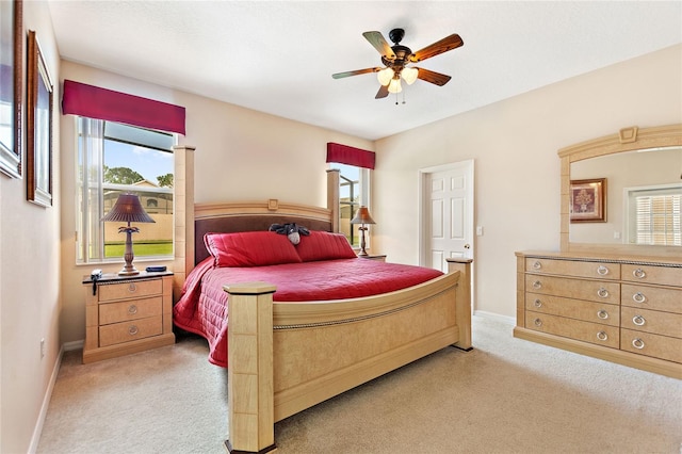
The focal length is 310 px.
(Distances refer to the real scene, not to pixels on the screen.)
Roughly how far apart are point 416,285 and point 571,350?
168 centimetres

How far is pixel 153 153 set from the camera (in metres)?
3.38

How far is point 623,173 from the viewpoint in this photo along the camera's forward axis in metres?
2.93

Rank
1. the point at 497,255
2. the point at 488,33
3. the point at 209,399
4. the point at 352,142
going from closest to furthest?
1. the point at 209,399
2. the point at 488,33
3. the point at 497,255
4. the point at 352,142

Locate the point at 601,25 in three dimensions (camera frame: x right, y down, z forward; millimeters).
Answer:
(1986, -1539, 2342)

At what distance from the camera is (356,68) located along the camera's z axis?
9.84 feet

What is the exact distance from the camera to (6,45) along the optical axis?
1.20 meters

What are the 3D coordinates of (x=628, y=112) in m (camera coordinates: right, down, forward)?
(2.69, -1.07, 2.87)

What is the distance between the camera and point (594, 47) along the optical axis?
2.63 metres

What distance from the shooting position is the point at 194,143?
3.54 m

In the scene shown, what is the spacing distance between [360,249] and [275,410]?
128 inches

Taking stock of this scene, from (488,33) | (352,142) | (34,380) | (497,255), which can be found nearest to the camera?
(34,380)

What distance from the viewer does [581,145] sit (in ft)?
10.2

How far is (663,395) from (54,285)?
448cm

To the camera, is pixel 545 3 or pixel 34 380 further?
pixel 545 3

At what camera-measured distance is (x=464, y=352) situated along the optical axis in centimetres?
276

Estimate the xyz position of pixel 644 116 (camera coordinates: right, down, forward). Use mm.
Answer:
(2749, -1000, 2785)

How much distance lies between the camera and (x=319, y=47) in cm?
262

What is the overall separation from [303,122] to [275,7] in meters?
2.31

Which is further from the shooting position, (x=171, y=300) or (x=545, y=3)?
(x=171, y=300)

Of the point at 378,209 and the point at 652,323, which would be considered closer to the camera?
the point at 652,323

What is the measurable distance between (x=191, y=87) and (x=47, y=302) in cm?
246

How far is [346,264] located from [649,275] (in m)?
2.51
